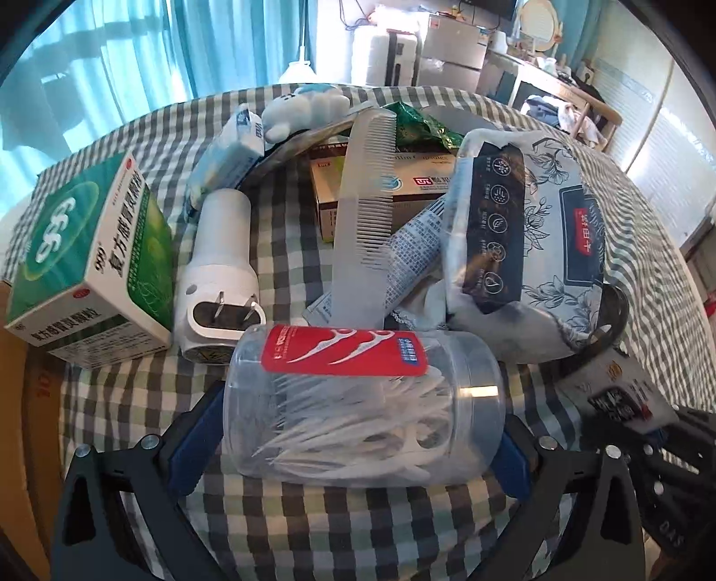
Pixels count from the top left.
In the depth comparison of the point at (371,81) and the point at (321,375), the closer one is the point at (321,375).
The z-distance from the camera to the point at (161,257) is 14 cm.
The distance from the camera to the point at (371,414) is 7 cm.
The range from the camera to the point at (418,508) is 10 cm.
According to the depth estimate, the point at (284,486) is 10 cm from the camera.
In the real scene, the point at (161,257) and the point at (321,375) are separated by 13 cm, point to point.
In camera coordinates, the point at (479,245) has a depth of 11 cm.
